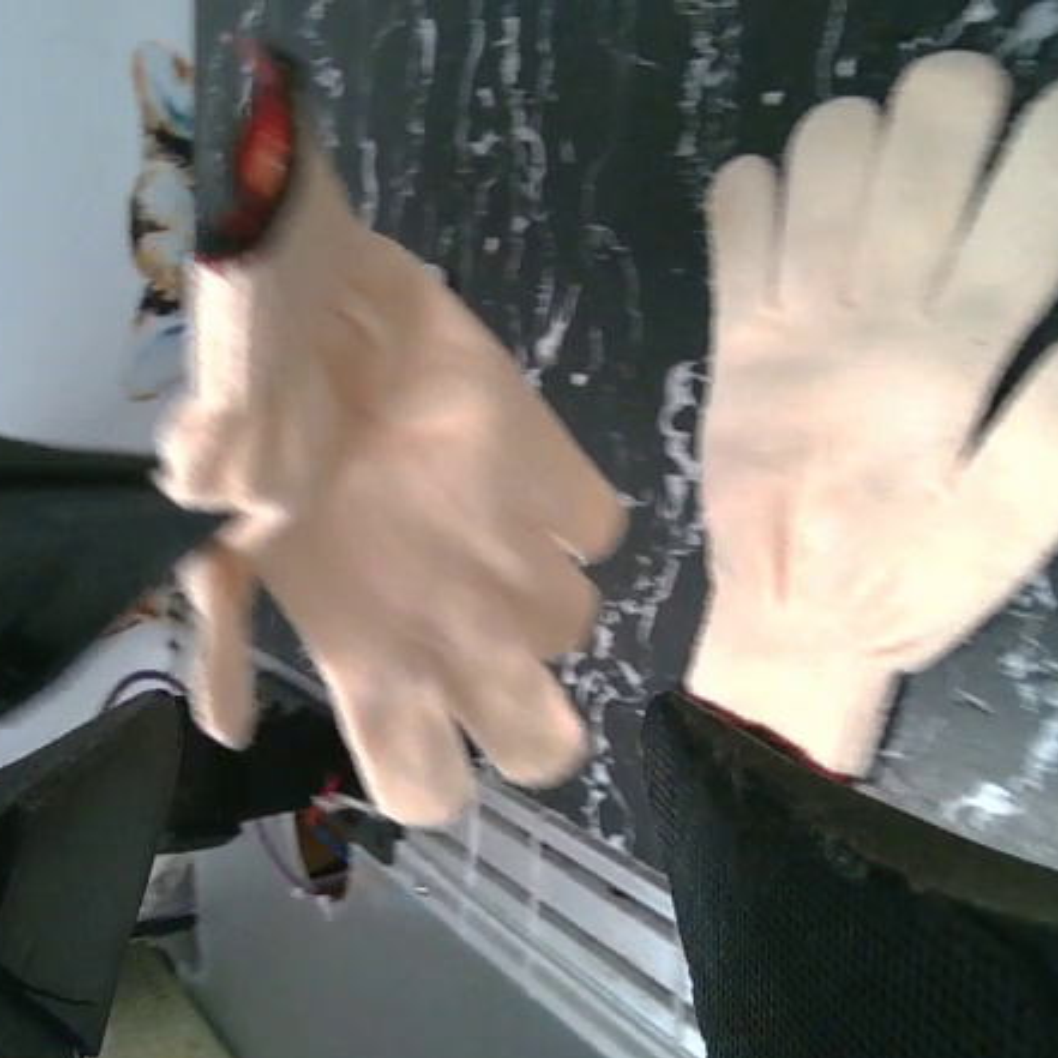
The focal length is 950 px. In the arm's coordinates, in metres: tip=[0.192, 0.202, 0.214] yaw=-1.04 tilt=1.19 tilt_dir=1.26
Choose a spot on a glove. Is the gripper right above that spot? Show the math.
Glove: at (881, 517)
Going straight down, the gripper lands at: (1046, 625)
Error right in the image ≈ -0.044 m
Error up in the image ≈ 0.028 m
Image right, in the arm's axes = (cos(yaw), sin(yaw)) = (cos(-1.04), sin(-1.04)) = (0.506, -0.862)
Image up, in the arm's axes = (-sin(yaw), cos(yaw)) = (0.862, 0.506)
Move = error right · image right + error up · image up = -0.044 · (0.506, -0.862) + 0.028 · (0.862, 0.506) = (0.002, 0.052) m
New position = tip + move = (0.192, 0.202) + (0.002, 0.052) = (0.194, 0.254) m
Length of the move = √(0.002² + 0.052²) = 0.052 m
Lined up (within 0.02 m)? 0.052 ≥ 0.02, so no
